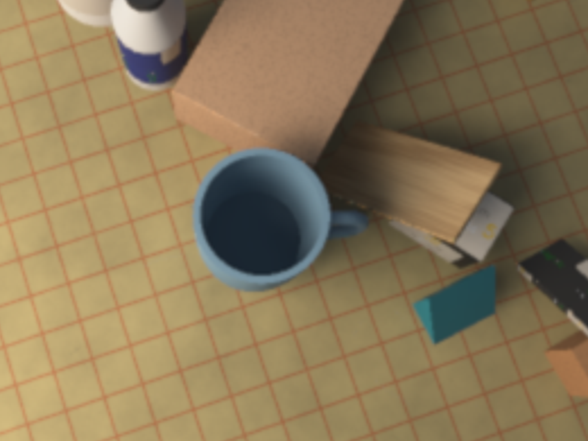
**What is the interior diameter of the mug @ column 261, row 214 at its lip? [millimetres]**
84 mm

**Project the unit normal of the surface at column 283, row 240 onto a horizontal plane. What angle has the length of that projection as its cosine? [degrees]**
90°

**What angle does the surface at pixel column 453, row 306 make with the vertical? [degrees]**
32°

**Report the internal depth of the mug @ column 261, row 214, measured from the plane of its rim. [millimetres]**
117 mm

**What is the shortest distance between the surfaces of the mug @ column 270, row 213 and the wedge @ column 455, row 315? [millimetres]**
69 mm

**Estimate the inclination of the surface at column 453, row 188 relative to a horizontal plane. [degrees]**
42°

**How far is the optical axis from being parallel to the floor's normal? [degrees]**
10°

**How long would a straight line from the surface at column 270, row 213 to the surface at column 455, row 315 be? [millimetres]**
165 mm

